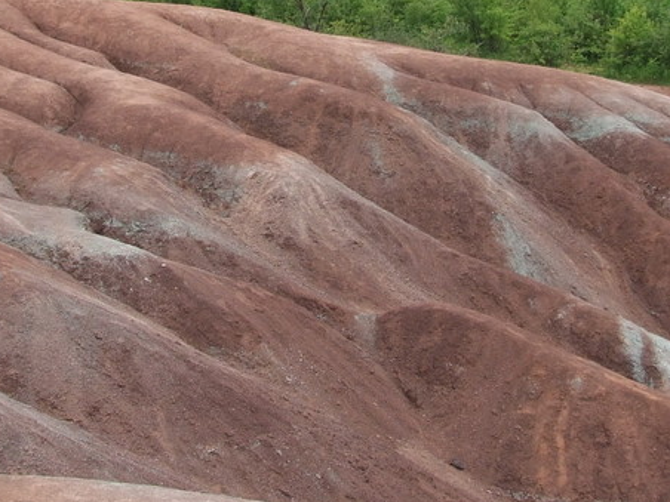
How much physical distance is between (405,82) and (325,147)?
3.88 metres

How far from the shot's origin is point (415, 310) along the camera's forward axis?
2151 centimetres

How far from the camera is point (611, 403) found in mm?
19805

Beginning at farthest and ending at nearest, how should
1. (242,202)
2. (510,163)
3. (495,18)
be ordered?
1. (495,18)
2. (510,163)
3. (242,202)

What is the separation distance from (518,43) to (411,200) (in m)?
22.6

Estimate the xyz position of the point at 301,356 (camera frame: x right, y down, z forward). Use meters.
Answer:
(-0.52, 1.64, 19.72)

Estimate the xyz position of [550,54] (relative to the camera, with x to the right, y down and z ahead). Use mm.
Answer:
(7985, -7297, 45761)

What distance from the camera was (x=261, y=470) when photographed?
1703 cm

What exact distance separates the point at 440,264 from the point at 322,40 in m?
9.13

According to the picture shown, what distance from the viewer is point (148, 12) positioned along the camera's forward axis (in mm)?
30842

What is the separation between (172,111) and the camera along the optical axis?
2495cm

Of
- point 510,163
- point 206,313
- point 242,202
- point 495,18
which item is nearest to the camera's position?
point 206,313

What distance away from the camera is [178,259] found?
2121cm

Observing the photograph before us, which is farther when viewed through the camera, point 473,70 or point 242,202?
point 473,70

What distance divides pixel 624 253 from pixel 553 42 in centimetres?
2107

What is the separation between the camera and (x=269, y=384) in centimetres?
1870

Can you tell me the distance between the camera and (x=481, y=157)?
91.3 ft

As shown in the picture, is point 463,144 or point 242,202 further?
point 463,144

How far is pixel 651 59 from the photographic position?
43577 millimetres

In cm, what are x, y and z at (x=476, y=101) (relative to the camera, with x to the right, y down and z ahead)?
(327, -346, 2866)

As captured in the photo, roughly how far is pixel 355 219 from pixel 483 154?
5.54 metres

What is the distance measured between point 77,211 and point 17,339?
4.73 metres

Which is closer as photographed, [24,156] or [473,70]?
[24,156]
